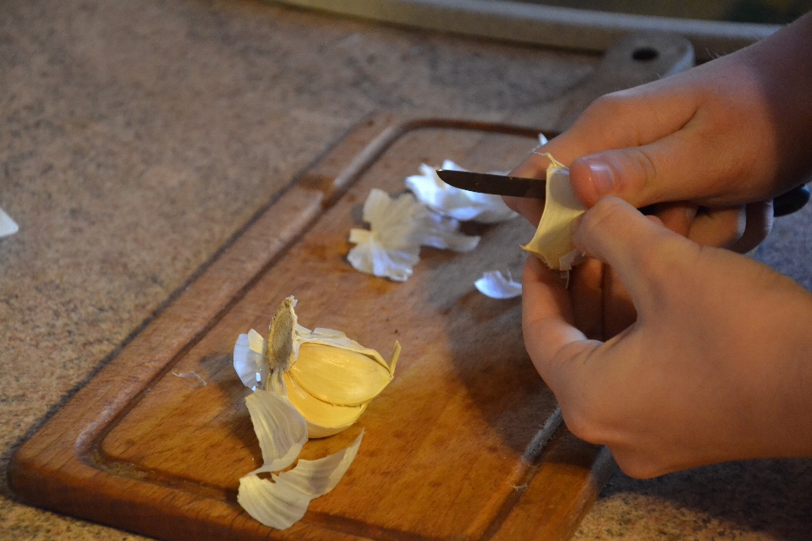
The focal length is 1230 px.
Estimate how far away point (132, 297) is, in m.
0.528
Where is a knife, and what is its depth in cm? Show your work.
Location: (494, 183)
Edge pixels: (437, 175), (544, 190)
Size in pixels = sqrt((544 - 437)**2 + (190 - 175)**2) = 108 px
Physical size ~ 4.0 cm
Depth = focal length * physical size / size in pixels = 1230 * 4.0 / 108 = 45.6 cm
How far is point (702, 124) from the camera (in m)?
0.450
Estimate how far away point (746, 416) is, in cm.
37.2
